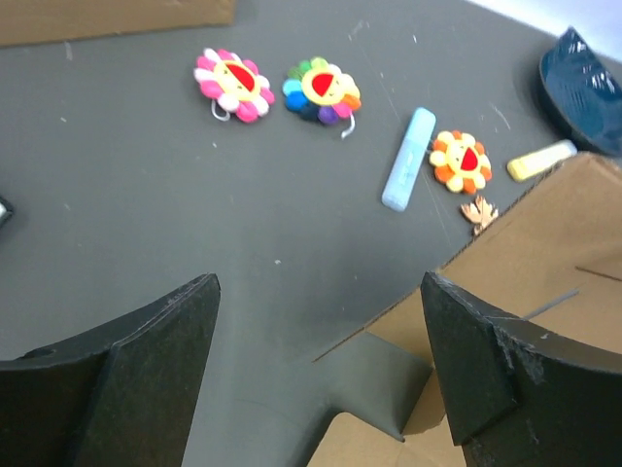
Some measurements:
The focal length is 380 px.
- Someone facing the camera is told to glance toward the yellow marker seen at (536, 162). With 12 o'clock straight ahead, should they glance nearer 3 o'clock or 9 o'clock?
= 9 o'clock
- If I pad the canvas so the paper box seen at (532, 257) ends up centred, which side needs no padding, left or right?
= left
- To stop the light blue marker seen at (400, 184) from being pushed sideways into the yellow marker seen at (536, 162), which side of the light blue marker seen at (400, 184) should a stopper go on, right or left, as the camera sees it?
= right
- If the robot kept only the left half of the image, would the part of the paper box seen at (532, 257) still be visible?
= no
